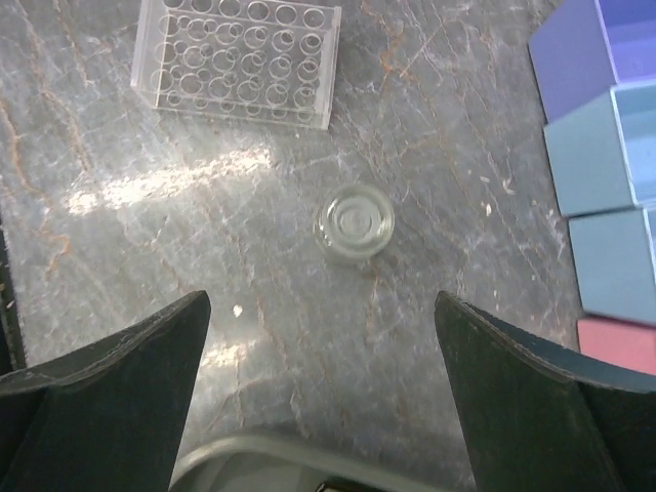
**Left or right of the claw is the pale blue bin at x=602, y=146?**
right

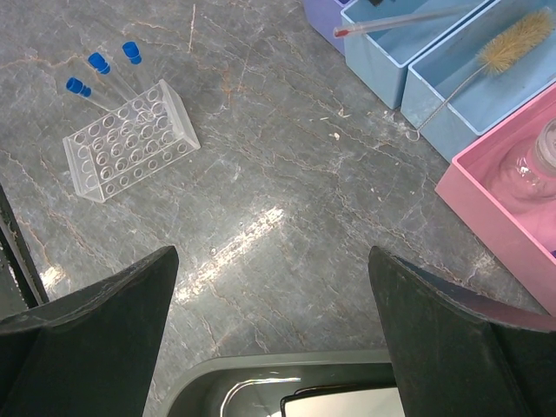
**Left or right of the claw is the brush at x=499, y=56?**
right

